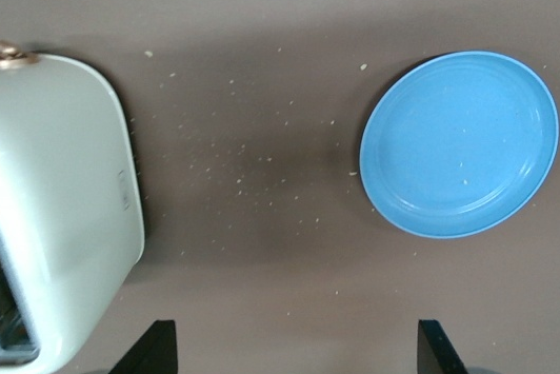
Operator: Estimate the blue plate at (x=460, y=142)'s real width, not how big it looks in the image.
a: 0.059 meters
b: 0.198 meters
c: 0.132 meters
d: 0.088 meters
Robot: b
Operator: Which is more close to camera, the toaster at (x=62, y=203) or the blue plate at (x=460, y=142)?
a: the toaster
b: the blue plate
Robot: a
